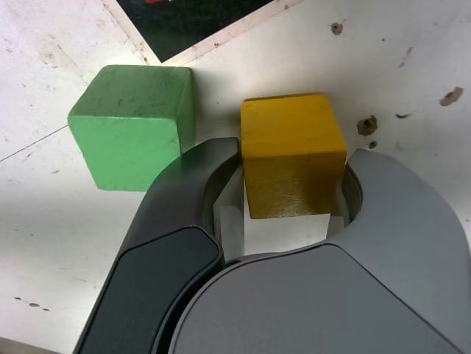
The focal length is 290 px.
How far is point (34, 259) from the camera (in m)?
0.26
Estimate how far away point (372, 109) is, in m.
0.14
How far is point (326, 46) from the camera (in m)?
0.12
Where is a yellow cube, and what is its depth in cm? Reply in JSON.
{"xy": [292, 154], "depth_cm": 10.2}
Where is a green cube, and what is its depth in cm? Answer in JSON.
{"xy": [132, 125], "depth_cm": 10.3}
